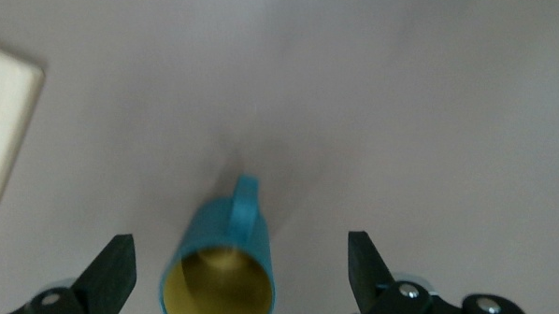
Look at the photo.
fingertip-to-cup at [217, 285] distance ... 17.7 centimeters
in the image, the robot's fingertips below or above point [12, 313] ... above
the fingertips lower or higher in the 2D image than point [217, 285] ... higher
